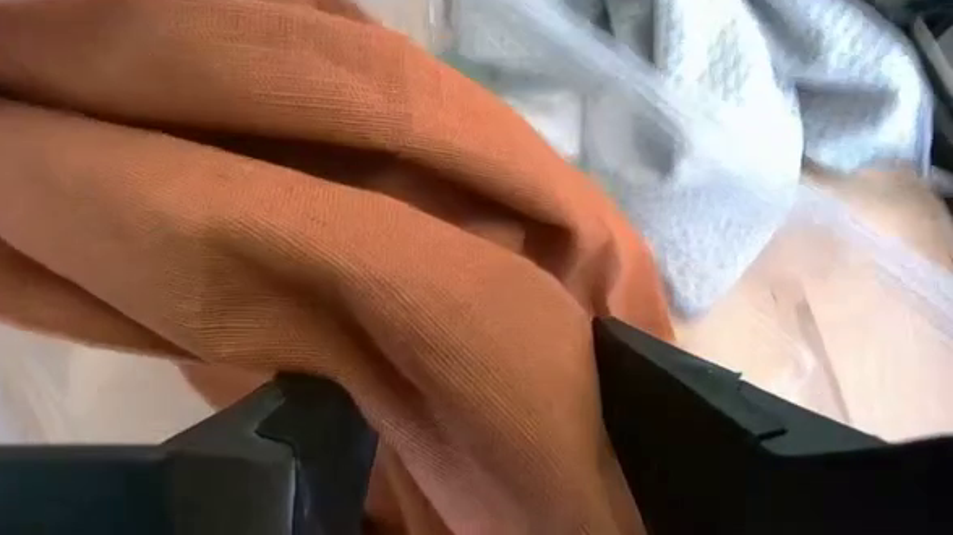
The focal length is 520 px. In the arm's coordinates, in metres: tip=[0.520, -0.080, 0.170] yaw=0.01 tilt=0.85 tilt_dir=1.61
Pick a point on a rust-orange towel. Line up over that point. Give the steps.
Rust-orange towel: at (467, 359)
Spot straight below the gripper: (490, 337)
Gap right in the image ≈ -0.005 m
Gap up in the image ≈ -0.013 m
Image right, in the arm's axes = (cos(yaw), sin(yaw)) = (cos(0.01), sin(0.01)) = (1.000, 0.010)
Image up, in the arm's axes = (-sin(yaw), cos(yaw)) = (-0.010, 1.000)
Move = gap right × image right + gap up × image up = -0.005 × (1.000, 0.010) + (-0.013) × (-0.010, 1.000) = (-0.005, -0.013) m
Goal = tip + move = (0.520, -0.080) + (-0.005, -0.013) = (0.515, -0.093) m
Distance to move = √((-0.005)² + (-0.013)²) = 0.014 m
Lined up already (within 0.02 m)? 0.014 < 0.02, so yes
